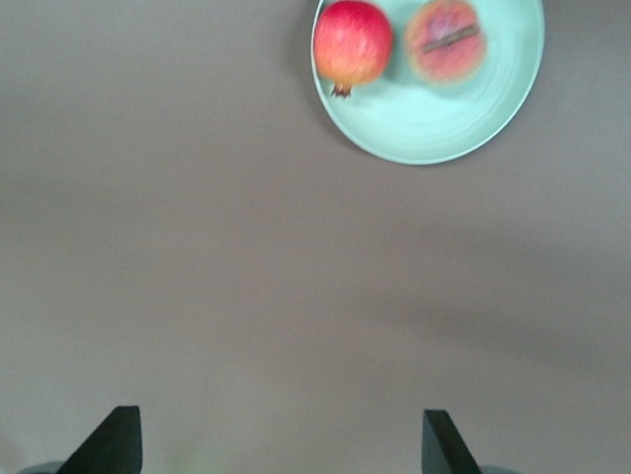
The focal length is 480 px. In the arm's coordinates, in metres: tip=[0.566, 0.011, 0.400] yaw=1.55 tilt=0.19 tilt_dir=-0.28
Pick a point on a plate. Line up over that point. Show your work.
Plate: pixel (438, 133)
Where the gripper would land: (321, 195)
Error right in the picture ≈ 0.126 m
Error up in the picture ≈ 0.070 m
Picture right, in the arm's axes = (cos(yaw), sin(yaw)) = (cos(1.55), sin(1.55)) = (0.021, 1.000)
Picture up, in the arm's axes = (-sin(yaw), cos(yaw)) = (-1.000, 0.021)
Move = error right · picture right + error up · picture up = 0.126 · (0.021, 1.000) + 0.070 · (-1.000, 0.021) = (-0.067, 0.127) m
New position = tip + move = (0.566, 0.011) + (-0.067, 0.127) = (0.499, 0.138) m
Distance to move = √((-0.067)² + 0.127²) = 0.144 m
Lined up before moving (within 0.02 m)? 0.144 ≥ 0.02, so no
